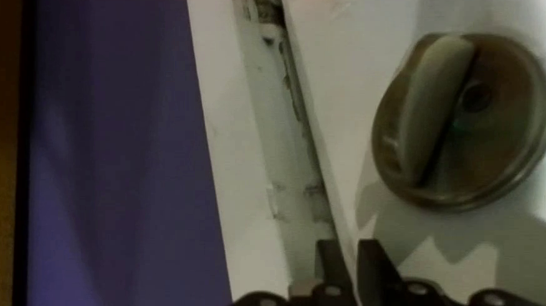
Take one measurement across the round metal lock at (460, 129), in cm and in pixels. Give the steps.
True span ≈ 6.1 cm
Endpoints: (425, 207), (504, 36)
Apparent span = √((504 - 425)² + (207 - 36)²) = 188 px
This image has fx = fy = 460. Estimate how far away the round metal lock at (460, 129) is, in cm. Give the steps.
Depth = focal length × true span / apparent span = 460 × 6.1 / 188 = 14.9 cm
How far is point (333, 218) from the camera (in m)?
0.21
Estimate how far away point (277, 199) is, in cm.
20.0
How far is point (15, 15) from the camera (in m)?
0.58
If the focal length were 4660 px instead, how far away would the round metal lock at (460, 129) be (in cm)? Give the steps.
Depth = focal length × true span / apparent span = 4660 × 6.1 / 188 = 151.2 cm
